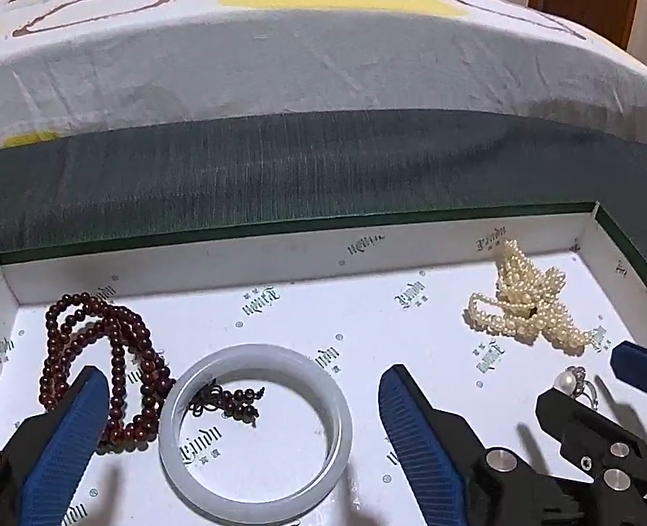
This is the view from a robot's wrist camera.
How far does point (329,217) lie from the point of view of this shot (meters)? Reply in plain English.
0.193 m.
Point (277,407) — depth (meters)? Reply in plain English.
Roughly 0.162 m.
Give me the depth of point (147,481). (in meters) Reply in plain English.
Depth: 0.134 m.
